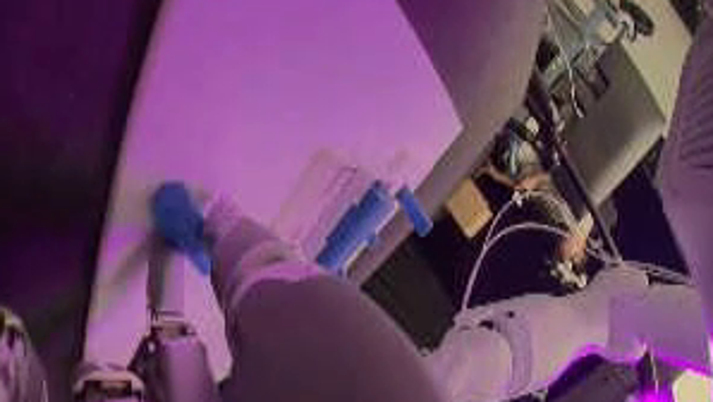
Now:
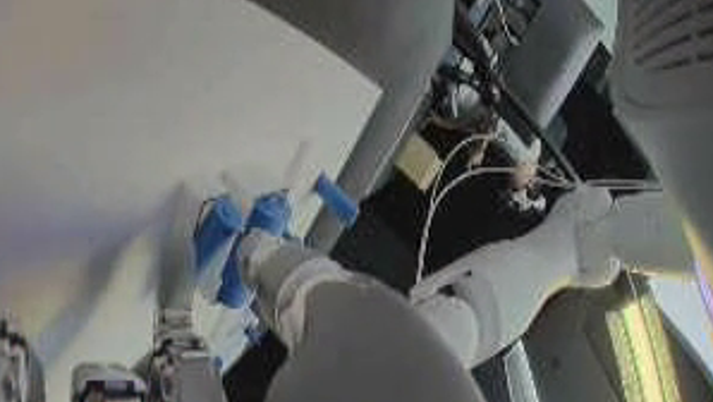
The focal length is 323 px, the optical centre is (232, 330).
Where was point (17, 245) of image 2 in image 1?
[225, 131]
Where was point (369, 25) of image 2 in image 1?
[470, 66]
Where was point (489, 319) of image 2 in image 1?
[523, 359]
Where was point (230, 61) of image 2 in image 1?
[386, 61]
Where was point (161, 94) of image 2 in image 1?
[344, 66]
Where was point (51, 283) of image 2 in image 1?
[226, 180]
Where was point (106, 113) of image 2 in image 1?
[313, 62]
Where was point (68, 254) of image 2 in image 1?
[246, 161]
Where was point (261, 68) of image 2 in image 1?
[399, 75]
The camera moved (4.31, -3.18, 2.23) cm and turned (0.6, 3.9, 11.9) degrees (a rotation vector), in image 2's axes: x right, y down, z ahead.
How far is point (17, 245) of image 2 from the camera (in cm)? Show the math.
Match in image 1: (225, 131)
Lens distortion: too large to triangulate
Depth by eye ~ 8.2 cm
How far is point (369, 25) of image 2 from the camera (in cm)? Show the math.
Match in image 1: (470, 66)
Lens distortion: too large to triangulate
Depth by eye ~ 17.2 cm
